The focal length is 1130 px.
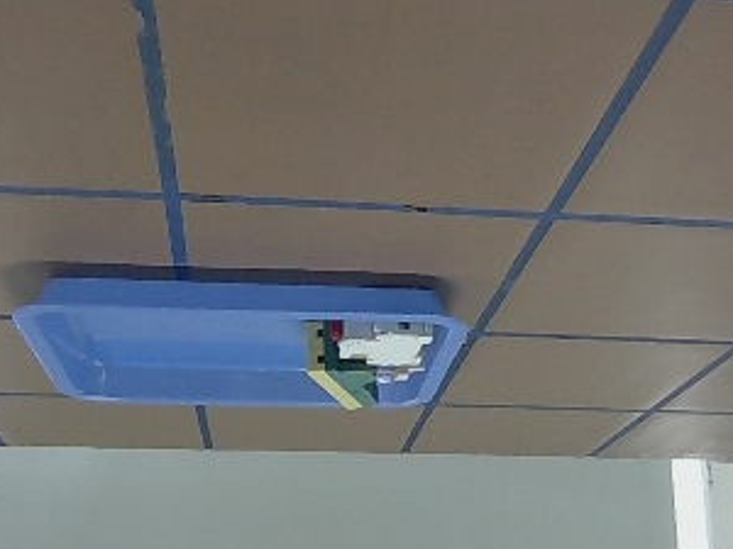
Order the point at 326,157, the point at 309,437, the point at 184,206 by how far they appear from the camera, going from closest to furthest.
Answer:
the point at 326,157 < the point at 184,206 < the point at 309,437

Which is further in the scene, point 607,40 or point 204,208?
point 204,208

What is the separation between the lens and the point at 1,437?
1.32m

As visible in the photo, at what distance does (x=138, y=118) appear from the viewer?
0.61 m

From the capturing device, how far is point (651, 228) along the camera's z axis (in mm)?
751

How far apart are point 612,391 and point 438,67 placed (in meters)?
0.65

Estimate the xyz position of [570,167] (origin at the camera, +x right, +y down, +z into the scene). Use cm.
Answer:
(12.0, -6.3, 66.9)

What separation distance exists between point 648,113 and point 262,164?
0.22 meters

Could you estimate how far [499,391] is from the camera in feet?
3.72

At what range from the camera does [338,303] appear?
83.5 cm

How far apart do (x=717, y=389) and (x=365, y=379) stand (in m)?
0.41

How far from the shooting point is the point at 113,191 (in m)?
0.70

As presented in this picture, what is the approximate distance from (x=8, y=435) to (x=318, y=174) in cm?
77.8

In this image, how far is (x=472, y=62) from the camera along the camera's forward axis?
0.56 metres

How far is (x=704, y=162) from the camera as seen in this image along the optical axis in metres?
0.66

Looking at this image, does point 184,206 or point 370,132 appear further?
point 184,206

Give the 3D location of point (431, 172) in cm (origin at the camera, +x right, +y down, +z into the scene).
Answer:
(3.8, -6.0, 67.2)

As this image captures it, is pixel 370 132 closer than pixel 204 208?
Yes

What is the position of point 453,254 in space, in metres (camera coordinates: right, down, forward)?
(0.061, -0.013, 0.791)

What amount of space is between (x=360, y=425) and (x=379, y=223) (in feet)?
1.83

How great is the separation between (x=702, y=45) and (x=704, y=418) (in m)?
0.79

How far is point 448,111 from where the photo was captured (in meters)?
0.61

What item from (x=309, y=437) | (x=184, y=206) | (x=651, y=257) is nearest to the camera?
(x=184, y=206)
